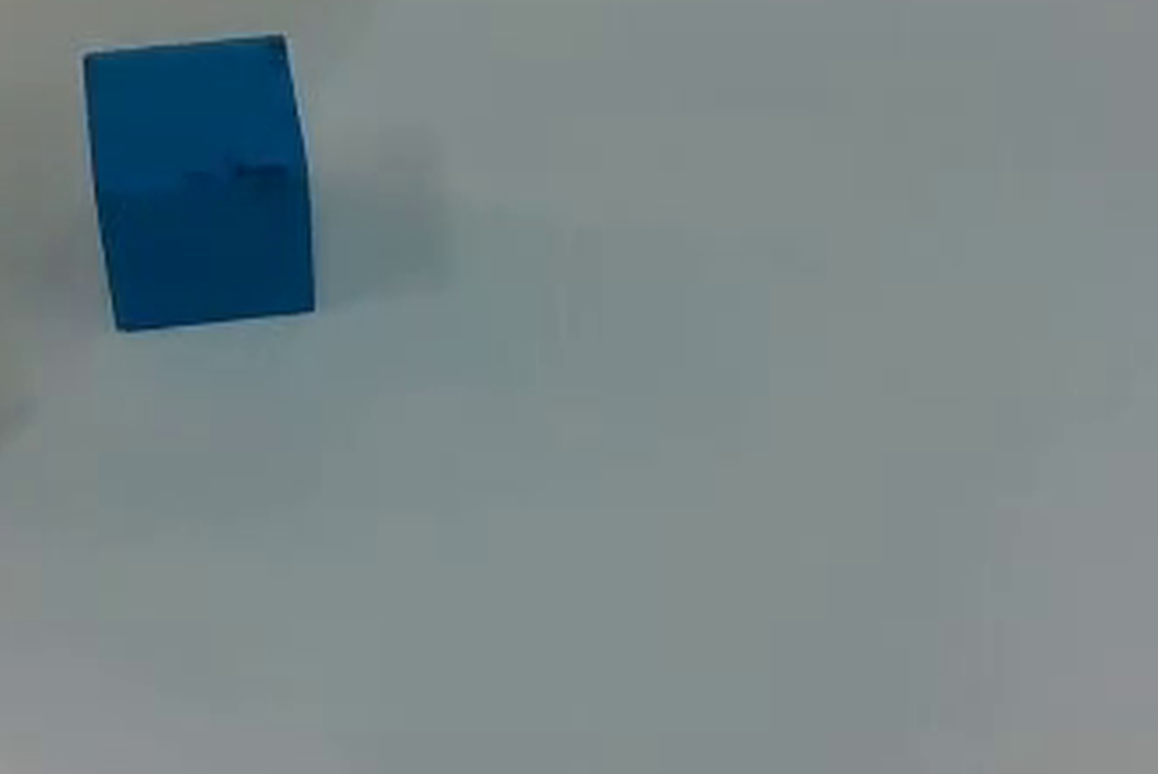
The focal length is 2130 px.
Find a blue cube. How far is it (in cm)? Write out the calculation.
Pixel: (194, 127)
Endpoints: (187, 47), (214, 319)
Apparent size = √((214 - 187)² + (319 - 47)²) = 273 px
Actual size ≈ 6.5 cm
Distance from the camera = focal length × actual size / apparent size = 2130 × 6.5 / 273 = 50.7 cm
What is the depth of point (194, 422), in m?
0.500
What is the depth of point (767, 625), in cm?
46.1
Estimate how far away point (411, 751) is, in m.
0.441
